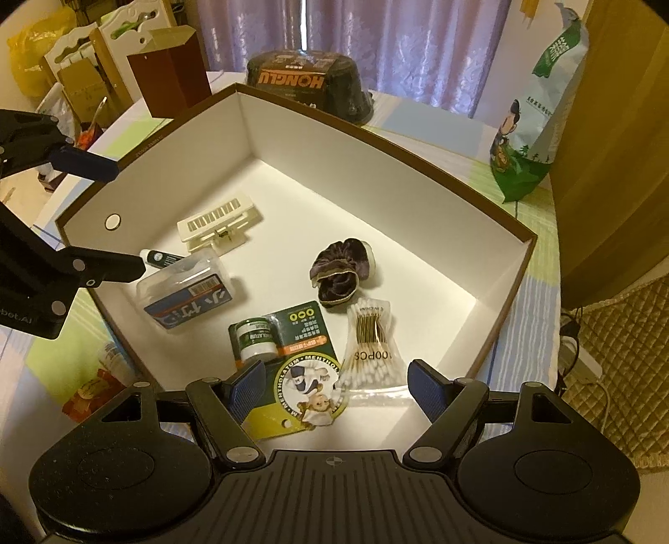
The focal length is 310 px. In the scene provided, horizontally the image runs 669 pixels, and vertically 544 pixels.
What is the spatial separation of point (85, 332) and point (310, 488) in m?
0.366

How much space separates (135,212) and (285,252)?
0.177 metres

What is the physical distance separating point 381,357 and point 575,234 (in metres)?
0.645

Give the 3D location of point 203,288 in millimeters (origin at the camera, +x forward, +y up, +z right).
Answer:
(256, 2, -113)

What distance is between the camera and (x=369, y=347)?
0.804 ft

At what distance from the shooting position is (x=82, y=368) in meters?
0.258

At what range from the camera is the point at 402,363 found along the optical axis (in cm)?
24.9

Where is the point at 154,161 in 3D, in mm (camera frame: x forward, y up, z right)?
(267, 134, -187)

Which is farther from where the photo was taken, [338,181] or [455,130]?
[455,130]

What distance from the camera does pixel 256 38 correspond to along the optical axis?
112.0 cm

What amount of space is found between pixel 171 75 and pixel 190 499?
0.528m

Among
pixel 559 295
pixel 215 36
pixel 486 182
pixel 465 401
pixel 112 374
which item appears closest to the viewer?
pixel 465 401

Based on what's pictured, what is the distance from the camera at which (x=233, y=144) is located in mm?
349

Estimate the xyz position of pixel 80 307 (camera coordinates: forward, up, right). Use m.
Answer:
(0.290, -0.021, -0.311)

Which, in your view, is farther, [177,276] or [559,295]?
[559,295]

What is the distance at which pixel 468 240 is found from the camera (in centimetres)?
25.3

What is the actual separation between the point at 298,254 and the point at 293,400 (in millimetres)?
147

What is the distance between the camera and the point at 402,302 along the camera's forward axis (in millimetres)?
300

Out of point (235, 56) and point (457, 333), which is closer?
point (457, 333)

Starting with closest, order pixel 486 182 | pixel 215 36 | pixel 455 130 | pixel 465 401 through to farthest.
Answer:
pixel 465 401, pixel 486 182, pixel 455 130, pixel 215 36

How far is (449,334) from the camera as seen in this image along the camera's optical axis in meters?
0.285

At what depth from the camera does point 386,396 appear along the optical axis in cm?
25.1

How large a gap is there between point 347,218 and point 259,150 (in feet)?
0.496
